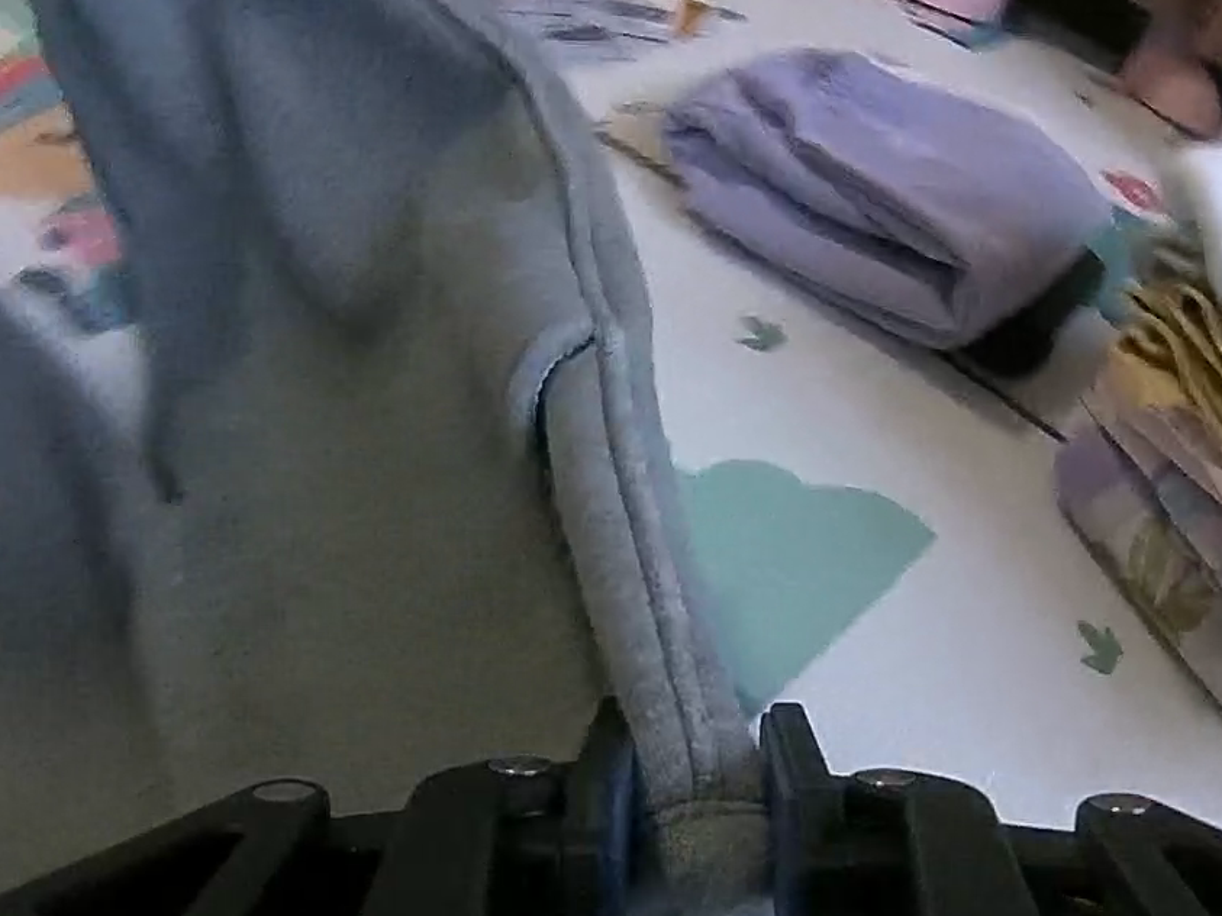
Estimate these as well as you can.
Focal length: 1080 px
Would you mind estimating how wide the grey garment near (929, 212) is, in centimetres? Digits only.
19.1
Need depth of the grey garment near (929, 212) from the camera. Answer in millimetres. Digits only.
447
